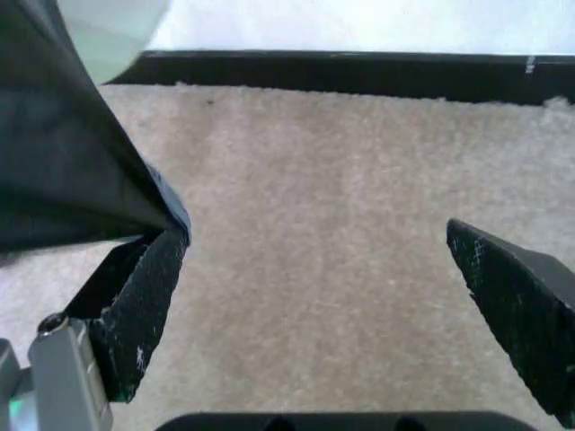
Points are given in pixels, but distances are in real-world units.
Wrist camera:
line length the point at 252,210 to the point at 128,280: 317 mm.
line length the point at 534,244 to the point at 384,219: 152 mm.
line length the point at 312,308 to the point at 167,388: 177 mm.
